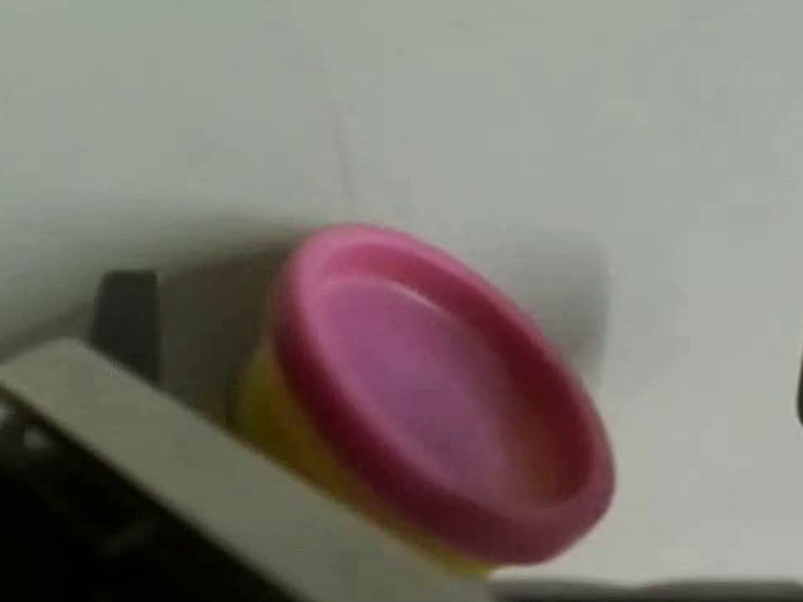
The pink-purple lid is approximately 2 in in width.
